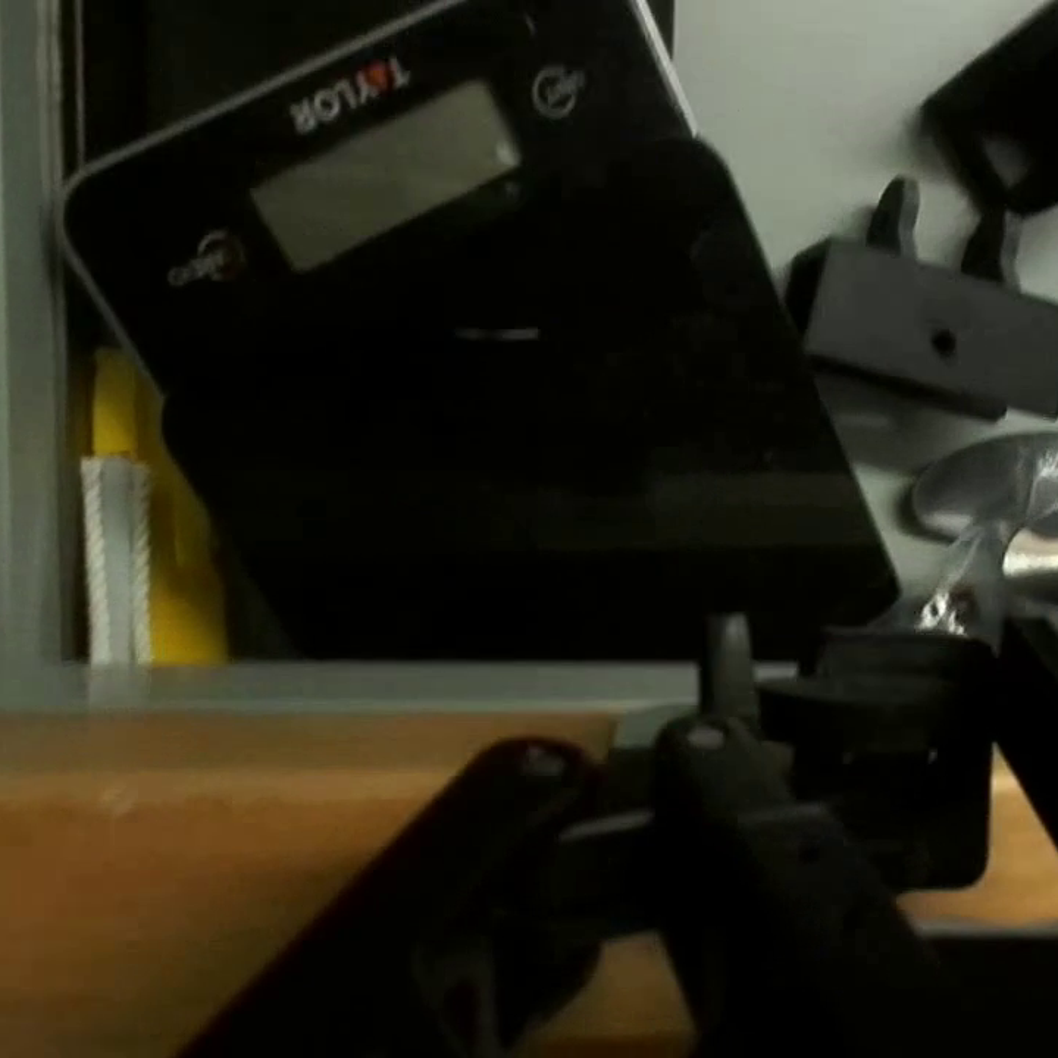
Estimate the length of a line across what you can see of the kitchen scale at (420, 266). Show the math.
Physical size ~ 15.0 cm
Opposite edges: (215, 517), (763, 258)
Size in pixels = sqrt((763 - 215)**2 + (517 - 258)**2) = 606 px
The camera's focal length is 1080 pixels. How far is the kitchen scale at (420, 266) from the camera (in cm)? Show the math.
Depth = focal length * physical size / size in pixels = 1080 * 15.0 / 606 = 26.7 cm
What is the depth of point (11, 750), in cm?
16.6
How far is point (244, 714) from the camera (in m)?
0.188
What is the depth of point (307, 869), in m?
0.160
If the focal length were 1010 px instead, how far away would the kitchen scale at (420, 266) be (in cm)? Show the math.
Depth = focal length * physical size / size in pixels = 1010 * 15.0 / 606 = 25.0 cm
